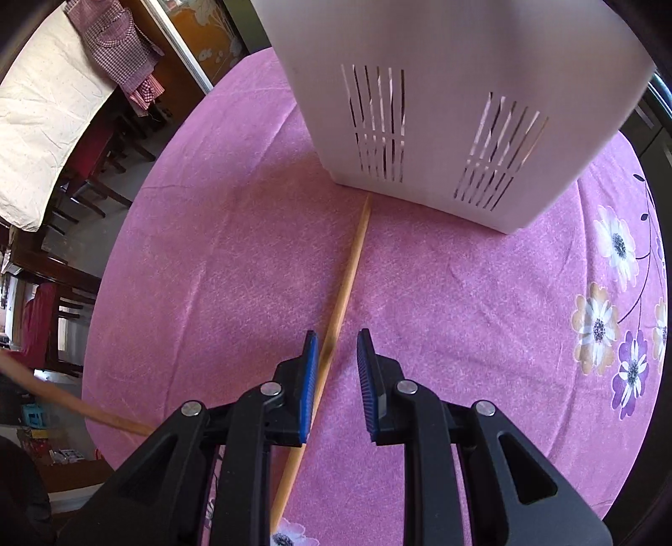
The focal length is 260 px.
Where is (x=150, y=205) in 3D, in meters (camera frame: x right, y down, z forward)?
(-0.184, -0.072, 0.205)

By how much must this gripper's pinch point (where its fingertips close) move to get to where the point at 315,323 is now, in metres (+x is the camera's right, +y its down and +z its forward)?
(-0.012, -0.011, 0.016)

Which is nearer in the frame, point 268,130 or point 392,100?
point 392,100

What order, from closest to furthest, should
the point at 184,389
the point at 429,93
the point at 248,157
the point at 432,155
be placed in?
the point at 429,93 → the point at 432,155 → the point at 184,389 → the point at 248,157

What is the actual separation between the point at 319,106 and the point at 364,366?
0.367ft

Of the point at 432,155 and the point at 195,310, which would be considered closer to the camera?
the point at 432,155

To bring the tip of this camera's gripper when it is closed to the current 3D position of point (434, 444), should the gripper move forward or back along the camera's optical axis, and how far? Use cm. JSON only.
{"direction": "back", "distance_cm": 7.5}

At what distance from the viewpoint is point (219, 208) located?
182mm

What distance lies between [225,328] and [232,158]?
14.2 cm

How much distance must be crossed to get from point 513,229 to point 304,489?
202 millimetres

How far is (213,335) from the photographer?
0.155 meters

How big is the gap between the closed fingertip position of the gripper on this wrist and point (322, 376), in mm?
20

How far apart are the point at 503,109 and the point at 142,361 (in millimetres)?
269

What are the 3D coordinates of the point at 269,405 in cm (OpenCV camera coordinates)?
(-2.0, 4.0, 7.3)

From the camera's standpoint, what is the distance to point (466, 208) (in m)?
0.129

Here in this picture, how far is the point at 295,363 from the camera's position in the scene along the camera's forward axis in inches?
3.85

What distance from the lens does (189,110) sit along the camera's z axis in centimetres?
92.9

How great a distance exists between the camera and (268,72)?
23.5cm

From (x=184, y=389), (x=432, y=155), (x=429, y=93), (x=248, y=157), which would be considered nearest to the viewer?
(x=429, y=93)

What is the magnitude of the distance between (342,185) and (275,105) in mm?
130

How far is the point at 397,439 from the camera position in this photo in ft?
0.219

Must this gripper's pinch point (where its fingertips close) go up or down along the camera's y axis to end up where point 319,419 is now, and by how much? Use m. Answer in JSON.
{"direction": "down", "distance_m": 0.043}

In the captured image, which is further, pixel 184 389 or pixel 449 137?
pixel 184 389

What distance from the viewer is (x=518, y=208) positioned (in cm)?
10.6

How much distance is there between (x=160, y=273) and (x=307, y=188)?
0.137m

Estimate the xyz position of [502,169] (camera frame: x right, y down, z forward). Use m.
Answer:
(0.073, -0.047, 0.087)

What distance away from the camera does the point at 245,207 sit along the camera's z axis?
176 millimetres
